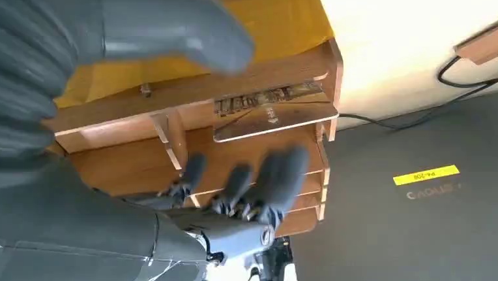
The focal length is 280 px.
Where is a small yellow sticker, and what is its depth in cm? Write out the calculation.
Pixel: (445, 170)
Opposite edges: (394, 181), (457, 168)
Span in the image = √((457 - 394)² + (181 - 168)²) = 64 px
True span ≈ 7.8 cm
Depth = focal length · true span / span in the image = 280 · 7.8 / 64 = 34.1 cm
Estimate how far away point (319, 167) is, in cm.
21.6
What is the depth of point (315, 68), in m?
0.154
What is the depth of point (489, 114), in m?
0.391
